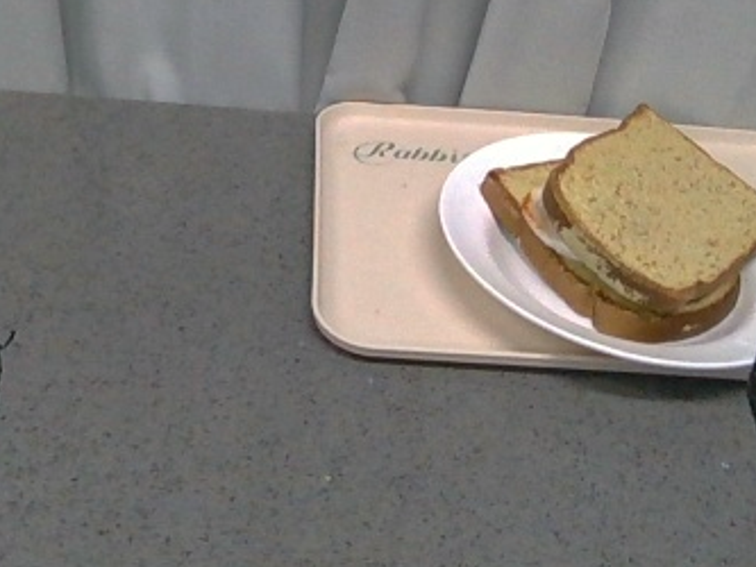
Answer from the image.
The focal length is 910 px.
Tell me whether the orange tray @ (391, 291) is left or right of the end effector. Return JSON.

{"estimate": "right"}

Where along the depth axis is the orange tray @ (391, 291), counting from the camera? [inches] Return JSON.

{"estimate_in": 20.8}

